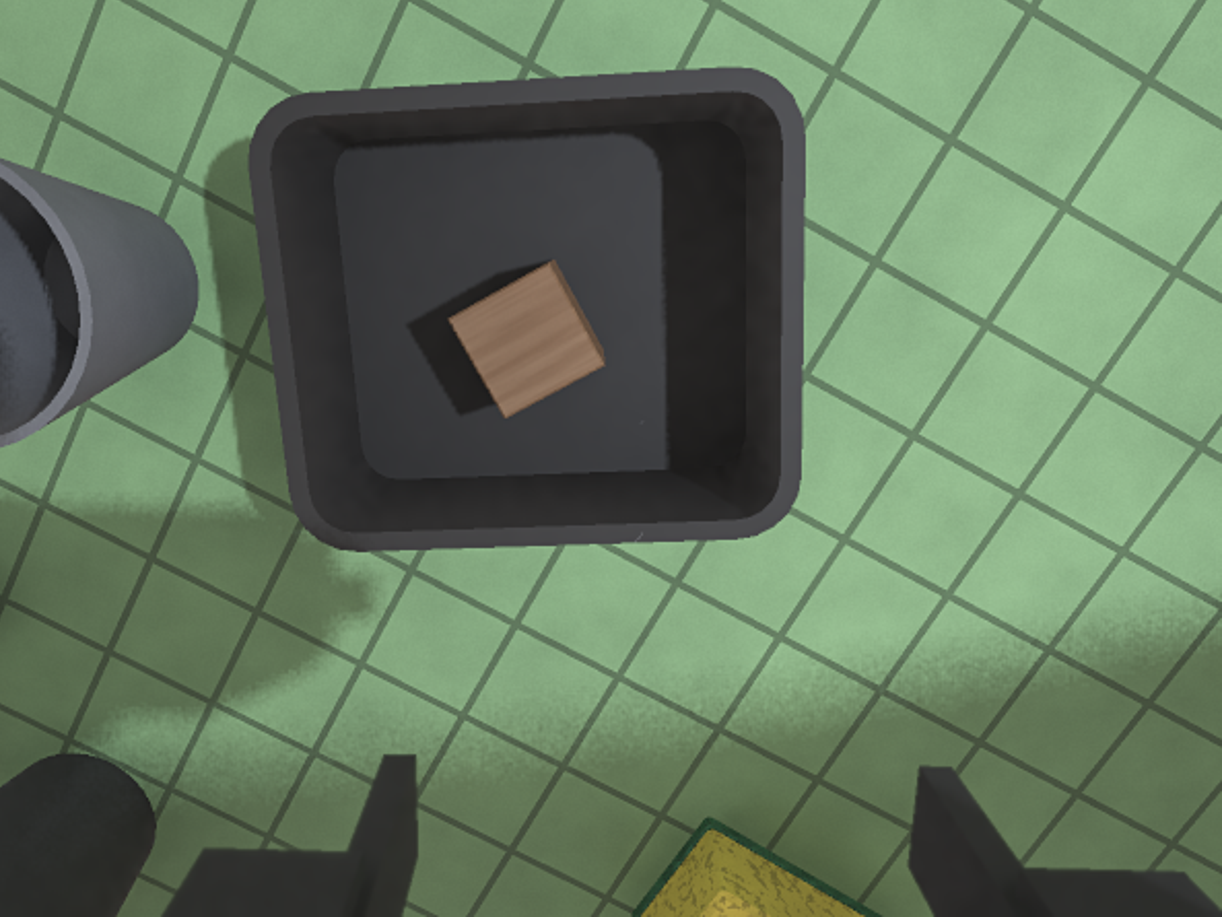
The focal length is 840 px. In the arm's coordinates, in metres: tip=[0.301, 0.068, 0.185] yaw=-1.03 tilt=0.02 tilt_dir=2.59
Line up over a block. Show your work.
Block: pixel (528, 338)
Going straight down, the gripper lands at: (617, 412)
Error right in the image ≈ -0.028 m
Error up in the image ≈ 0.029 m
Image right, in the arm's axes = (cos(yaw), sin(yaw)) = (cos(-1.03), sin(-1.03)) = (0.515, -0.857)
Image up, in the arm's axes = (-sin(yaw), cos(yaw)) = (0.857, 0.515)
Move = error right × image right + error up × image up = -0.028 × (0.515, -0.857) + 0.029 × (0.857, 0.515) = (0.010, 0.039) m
Target = tip + move = (0.301, 0.068) + (0.010, 0.039) = (0.311, 0.107) m
Distance to move = √(0.010² + 0.039²) = 0.040 m
Lined up before the move (within 0.02 m)? 0.040 ≥ 0.02, so no
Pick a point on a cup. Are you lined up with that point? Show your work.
Cup: pixel (23, 295)
Going straight down, the gripper lands at: (617, 412)
Error right in the image ≈ -0.197 m
Error up in the image ≈ 0.038 m
Image right, in the arm's axes = (cos(yaw), sin(yaw)) = (cos(-1.03), sin(-1.03)) = (0.515, -0.857)
Image up, in the arm's axes = (-sin(yaw), cos(yaw)) = (0.857, 0.515)
Move = error right × image right + error up × image up = -0.197 × (0.515, -0.857) + 0.038 × (0.857, 0.515) = (-0.069, 0.188) m
Target = tip + move = (0.301, 0.068) + (-0.069, 0.188) = (0.232, 0.256) m
Distance to move = √((-0.069)² + 0.188²) = 0.200 m
Lined up (within 0.02 m)? 0.200 ≥ 0.02, so no
